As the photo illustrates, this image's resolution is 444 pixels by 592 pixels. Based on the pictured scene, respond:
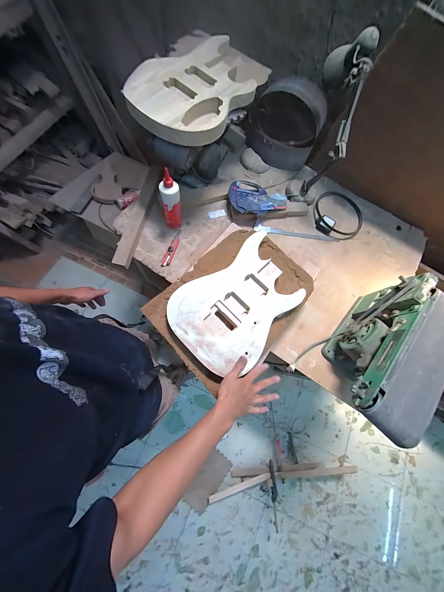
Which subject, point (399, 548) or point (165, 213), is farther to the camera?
point (399, 548)

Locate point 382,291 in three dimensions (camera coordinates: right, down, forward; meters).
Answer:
(0.571, -0.016, 0.684)

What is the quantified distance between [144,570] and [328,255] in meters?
1.840

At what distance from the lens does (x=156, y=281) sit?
3.834 ft

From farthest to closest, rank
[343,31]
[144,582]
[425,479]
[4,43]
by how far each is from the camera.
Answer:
[425,479], [144,582], [4,43], [343,31]

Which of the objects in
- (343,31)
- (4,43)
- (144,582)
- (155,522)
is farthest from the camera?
(144,582)

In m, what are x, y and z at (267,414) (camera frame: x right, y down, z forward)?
(0.299, 0.780, 1.263)

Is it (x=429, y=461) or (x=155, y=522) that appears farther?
(x=429, y=461)

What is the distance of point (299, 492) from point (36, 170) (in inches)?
99.35

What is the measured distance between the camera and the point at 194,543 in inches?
41.36

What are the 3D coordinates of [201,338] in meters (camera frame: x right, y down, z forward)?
(-0.056, 0.116, 0.532)

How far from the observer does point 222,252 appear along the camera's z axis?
66.2cm

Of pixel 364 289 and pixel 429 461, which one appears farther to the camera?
pixel 429 461

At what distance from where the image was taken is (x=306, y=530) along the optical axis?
1.089 meters

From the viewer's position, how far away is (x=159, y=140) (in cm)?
57.5

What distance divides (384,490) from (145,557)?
4.684ft

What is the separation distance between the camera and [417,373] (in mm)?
445

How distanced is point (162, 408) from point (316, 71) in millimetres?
1331

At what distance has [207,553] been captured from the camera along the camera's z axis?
1.043m

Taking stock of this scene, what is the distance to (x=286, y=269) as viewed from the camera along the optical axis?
66.8 centimetres

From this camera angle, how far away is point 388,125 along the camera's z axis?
0.699m

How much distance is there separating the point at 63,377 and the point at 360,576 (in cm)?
190.6

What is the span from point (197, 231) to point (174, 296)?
35.7 cm
